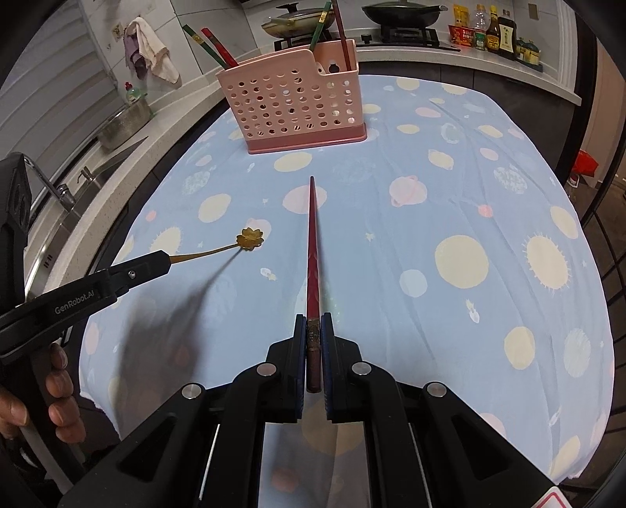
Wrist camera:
Relative to the camera, point column 191, row 169 is deeper than point column 259, row 361 by 19 centimeters.
Checking point column 448, row 161 against point column 246, row 375, the one with less depth is point column 246, row 375.
Point column 249, row 349 is farther from the camera than point column 380, row 382 by 11 centimeters.
The image puts point column 139, row 160 at a depth of 36 centimeters.
distance from point column 448, row 161 to point column 246, row 375 is roughly 30 centimeters
